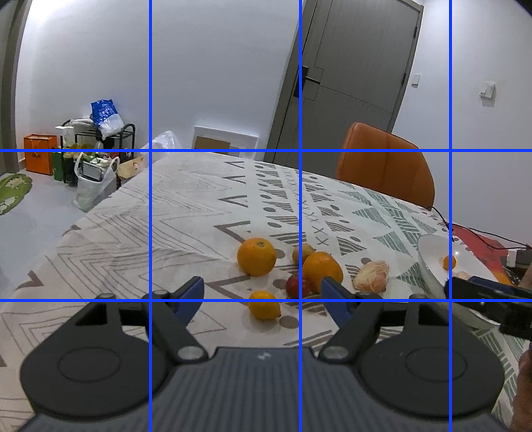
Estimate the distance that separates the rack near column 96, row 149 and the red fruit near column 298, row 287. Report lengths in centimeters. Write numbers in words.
one hundred eighty-nine centimetres
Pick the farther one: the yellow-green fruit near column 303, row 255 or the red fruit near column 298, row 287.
the yellow-green fruit
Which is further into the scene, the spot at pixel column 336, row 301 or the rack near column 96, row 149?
the rack near column 96, row 149
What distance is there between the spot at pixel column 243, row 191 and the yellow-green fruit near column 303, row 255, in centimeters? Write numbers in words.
seventeen centimetres
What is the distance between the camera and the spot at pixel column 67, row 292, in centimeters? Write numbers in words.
fifteen centimetres
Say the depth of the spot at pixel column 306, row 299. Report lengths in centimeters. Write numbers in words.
twenty-three centimetres
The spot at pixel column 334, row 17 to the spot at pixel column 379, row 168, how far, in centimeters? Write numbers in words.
one hundred twenty-nine centimetres
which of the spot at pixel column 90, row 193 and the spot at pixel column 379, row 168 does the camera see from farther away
the spot at pixel column 90, row 193
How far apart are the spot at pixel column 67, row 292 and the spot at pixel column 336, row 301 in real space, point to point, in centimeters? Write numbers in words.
twenty-one centimetres
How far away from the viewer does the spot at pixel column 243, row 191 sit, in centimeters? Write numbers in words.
thirty-nine centimetres
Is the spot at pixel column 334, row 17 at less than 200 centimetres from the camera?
yes
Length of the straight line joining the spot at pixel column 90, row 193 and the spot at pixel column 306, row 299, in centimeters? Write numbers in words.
one hundred sixty-three centimetres
